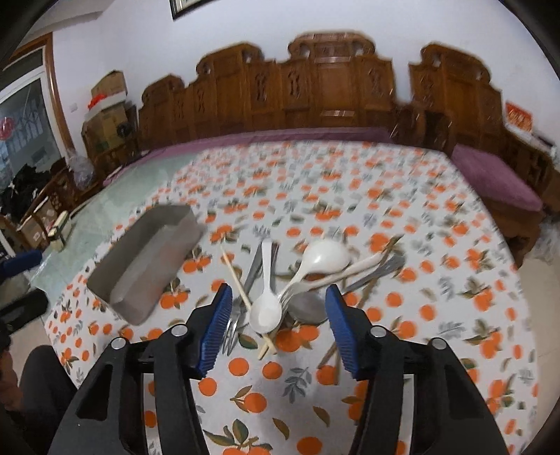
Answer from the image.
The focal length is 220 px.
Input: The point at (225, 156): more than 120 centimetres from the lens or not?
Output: no
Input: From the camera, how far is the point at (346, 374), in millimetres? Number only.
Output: 166
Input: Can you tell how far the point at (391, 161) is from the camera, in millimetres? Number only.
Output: 476
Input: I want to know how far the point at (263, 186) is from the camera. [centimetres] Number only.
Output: 45.3
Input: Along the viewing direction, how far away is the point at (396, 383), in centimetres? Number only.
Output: 4.7
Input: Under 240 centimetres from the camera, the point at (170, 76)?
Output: yes
